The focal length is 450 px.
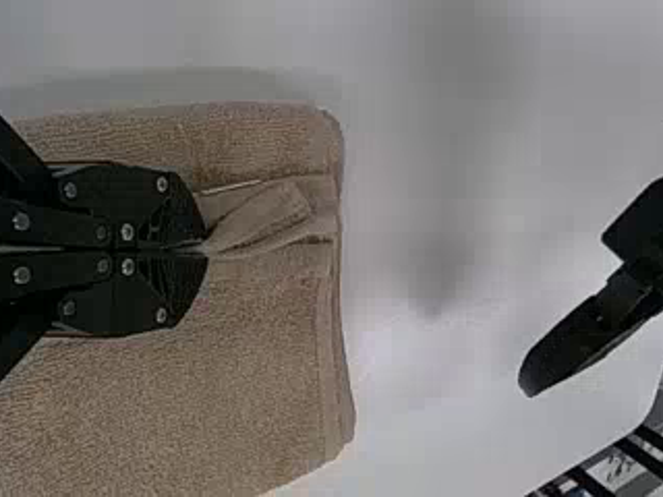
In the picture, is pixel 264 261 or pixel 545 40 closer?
pixel 264 261

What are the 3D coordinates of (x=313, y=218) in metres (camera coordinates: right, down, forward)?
(-0.009, -0.017, 0.250)

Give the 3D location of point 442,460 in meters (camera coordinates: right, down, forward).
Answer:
(0.102, 0.195, 0.406)

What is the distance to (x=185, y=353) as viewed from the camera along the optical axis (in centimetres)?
24.6

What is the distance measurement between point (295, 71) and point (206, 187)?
7.8 centimetres

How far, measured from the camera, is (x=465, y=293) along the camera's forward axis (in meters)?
0.350

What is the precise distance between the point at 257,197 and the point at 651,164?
38.8cm

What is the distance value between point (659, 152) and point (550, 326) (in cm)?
19.8

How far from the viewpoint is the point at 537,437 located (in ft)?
1.542

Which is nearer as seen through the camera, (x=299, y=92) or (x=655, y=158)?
(x=299, y=92)

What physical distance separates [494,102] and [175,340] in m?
0.253

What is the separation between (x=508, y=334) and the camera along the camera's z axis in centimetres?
39.3

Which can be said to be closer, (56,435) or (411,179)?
(56,435)

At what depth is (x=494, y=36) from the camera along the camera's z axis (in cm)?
28.6

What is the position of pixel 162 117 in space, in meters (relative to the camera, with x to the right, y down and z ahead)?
(-0.078, -0.061, 0.212)

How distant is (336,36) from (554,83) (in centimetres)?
18.1

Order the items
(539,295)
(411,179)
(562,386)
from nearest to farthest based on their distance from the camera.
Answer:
(411,179) → (539,295) → (562,386)

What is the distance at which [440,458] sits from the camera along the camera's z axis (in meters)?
0.404

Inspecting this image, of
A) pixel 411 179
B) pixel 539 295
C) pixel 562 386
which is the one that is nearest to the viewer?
pixel 411 179

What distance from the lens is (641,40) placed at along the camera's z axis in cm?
34.8

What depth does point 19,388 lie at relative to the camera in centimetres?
21.2

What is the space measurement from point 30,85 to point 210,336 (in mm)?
142

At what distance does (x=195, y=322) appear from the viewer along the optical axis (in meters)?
0.244
